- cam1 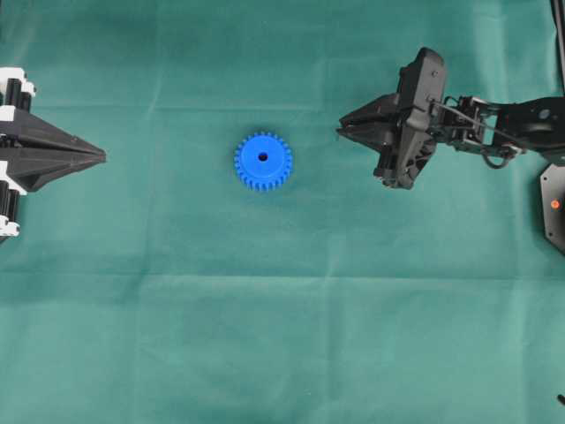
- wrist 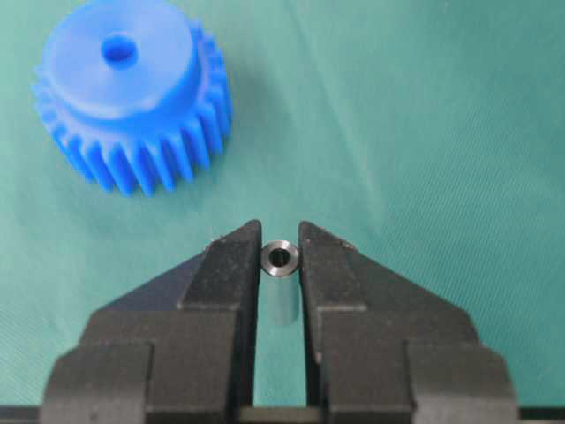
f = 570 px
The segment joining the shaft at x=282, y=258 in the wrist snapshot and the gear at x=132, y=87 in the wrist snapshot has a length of 10.3 centimeters.
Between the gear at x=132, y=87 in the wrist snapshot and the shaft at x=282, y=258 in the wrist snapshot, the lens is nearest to the shaft.
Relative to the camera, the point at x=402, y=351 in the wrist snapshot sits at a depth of 8.2 centimeters.
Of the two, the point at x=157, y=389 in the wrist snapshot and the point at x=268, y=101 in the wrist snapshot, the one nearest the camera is the point at x=157, y=389 in the wrist snapshot.
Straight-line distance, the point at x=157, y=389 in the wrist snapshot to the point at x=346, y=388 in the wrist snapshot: 2.6 centimeters.
